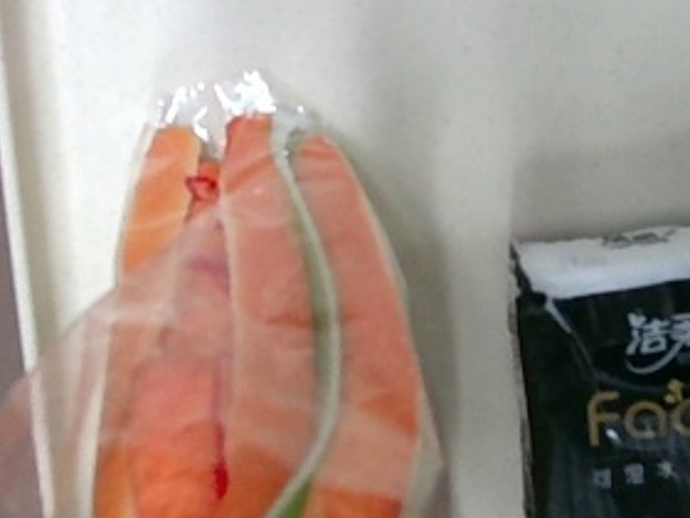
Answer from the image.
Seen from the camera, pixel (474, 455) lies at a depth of 22.2 cm.
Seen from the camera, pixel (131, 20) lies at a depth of 19.8 cm.
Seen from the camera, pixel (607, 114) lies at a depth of 20.0 cm.
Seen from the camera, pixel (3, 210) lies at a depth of 21.3 cm.
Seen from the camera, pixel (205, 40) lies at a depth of 19.8 cm.
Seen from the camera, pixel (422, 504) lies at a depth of 13.5 cm.
